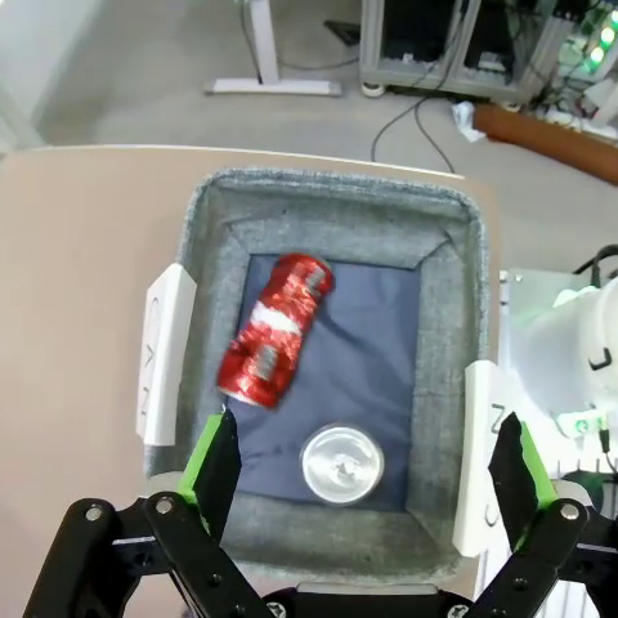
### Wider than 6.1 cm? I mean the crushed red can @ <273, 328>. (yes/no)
No.

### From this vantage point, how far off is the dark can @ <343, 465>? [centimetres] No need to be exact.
Approx. 28 cm.

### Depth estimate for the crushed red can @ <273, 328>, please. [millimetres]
Approx. 379 mm.

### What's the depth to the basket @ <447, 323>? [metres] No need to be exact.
Approx. 0.39 m.

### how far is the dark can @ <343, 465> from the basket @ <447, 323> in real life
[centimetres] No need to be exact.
Approx. 17 cm.

